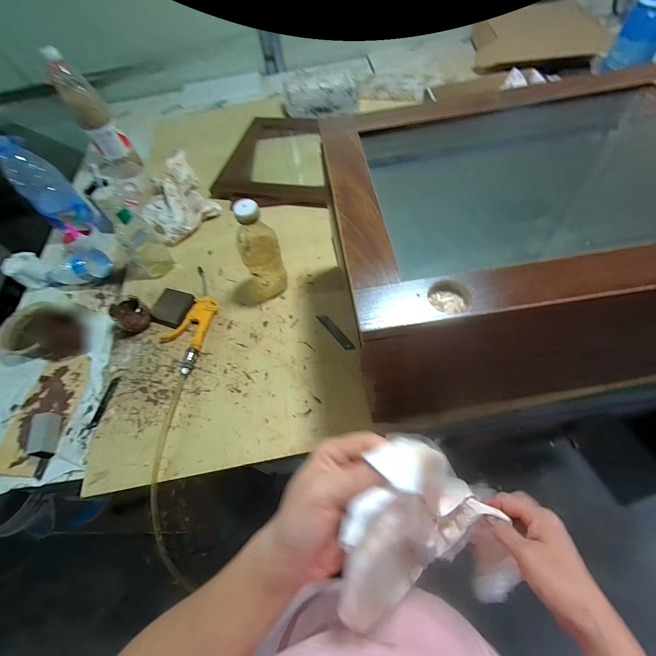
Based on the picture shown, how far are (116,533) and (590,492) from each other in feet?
6.233

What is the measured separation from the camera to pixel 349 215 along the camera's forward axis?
0.346 meters

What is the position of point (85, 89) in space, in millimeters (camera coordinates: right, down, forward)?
(-605, -594, 817)

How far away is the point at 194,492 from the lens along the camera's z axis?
1.321 m

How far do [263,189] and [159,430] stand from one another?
67.1 centimetres

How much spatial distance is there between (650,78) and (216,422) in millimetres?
788

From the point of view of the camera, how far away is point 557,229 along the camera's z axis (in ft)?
1.044

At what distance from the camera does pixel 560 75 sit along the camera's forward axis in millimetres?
1051

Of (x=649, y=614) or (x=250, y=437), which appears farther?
(x=649, y=614)

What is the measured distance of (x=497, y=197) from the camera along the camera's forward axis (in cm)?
35.2

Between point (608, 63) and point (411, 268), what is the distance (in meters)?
1.087

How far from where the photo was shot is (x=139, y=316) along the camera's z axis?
2.108ft

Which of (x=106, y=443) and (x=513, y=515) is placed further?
(x=106, y=443)

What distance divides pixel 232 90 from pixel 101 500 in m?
1.576

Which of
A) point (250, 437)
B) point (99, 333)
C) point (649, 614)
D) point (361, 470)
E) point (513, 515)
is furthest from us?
point (649, 614)

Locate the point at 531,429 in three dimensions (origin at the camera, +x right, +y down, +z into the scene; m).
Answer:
(0.811, 0.403, 1.306)

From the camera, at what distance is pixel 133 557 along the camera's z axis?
4.576 ft

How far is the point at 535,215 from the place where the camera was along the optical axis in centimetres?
33.2

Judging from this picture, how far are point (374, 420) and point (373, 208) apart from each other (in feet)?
1.064

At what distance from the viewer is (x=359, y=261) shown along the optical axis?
12.24 inches

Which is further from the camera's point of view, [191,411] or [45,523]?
[45,523]

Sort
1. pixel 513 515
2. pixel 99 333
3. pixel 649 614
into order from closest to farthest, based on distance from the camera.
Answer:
1. pixel 513 515
2. pixel 99 333
3. pixel 649 614

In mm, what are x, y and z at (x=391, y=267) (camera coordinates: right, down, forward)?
(58, -56, 303)
